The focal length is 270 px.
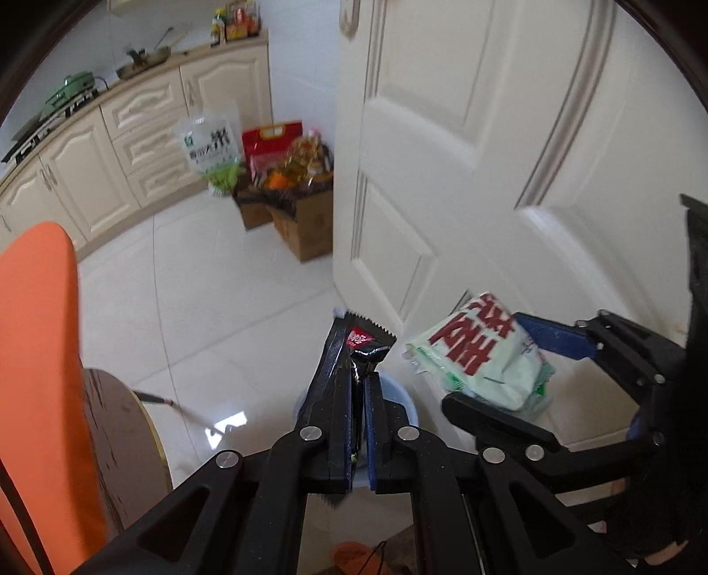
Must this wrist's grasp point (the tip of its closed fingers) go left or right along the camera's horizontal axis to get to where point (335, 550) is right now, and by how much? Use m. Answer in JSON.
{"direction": "left", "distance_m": 0.054}

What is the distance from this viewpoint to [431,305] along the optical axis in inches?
18.66

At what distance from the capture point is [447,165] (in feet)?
0.998

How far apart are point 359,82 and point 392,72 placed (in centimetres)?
10.2

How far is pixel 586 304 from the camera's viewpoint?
194 millimetres

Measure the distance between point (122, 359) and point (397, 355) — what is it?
101.0 centimetres

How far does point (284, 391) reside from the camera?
0.838 meters

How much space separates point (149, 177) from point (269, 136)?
2.359ft

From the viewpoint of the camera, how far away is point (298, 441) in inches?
2.81

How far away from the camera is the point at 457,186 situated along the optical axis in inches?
12.01

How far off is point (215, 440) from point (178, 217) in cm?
111.7

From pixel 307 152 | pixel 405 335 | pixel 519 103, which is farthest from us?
pixel 307 152

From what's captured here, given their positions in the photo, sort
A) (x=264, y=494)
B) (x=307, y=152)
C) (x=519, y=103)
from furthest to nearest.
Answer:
(x=307, y=152) → (x=519, y=103) → (x=264, y=494)

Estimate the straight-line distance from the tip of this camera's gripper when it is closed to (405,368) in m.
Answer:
0.605

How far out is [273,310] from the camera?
986mm

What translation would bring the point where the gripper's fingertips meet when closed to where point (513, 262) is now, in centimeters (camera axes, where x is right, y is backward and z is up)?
(16.8, -13.8, 8.4)

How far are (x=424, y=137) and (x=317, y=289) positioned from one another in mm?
778

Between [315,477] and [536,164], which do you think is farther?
[536,164]

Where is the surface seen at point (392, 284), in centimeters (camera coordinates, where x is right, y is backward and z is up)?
(7.9, -59.0, 5.0)

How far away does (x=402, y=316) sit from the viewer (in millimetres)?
608

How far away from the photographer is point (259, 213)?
1.125m

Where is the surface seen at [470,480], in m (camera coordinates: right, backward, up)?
(0.031, -0.062, -0.046)

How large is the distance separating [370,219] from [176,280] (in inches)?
35.46

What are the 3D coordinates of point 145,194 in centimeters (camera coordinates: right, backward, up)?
(-109.8, -110.6, 59.8)

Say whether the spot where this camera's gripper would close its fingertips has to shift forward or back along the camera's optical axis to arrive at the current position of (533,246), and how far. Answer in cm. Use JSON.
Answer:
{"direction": "forward", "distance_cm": 10.3}

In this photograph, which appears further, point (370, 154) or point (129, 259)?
point (129, 259)
